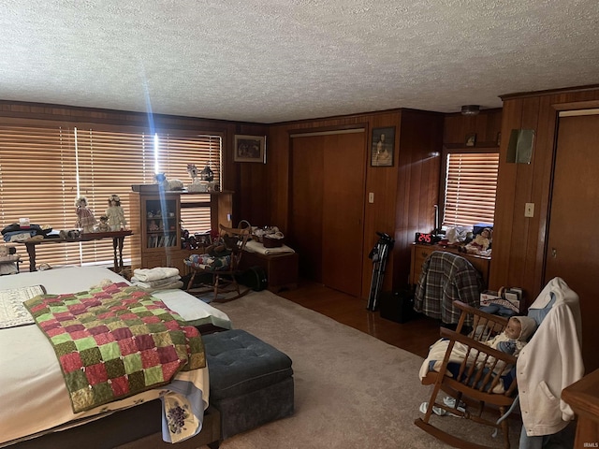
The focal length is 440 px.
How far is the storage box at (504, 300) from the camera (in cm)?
365.0
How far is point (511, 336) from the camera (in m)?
2.66
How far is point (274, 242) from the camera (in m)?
5.57
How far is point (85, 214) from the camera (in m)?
4.62
